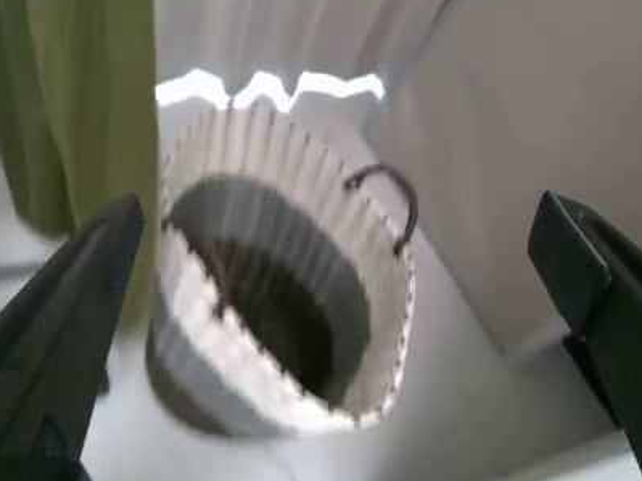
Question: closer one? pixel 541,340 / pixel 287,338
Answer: pixel 287,338

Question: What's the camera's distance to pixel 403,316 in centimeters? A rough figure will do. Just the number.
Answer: 76

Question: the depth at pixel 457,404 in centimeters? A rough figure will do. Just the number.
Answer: 125

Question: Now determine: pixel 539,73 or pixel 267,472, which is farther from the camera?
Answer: pixel 539,73

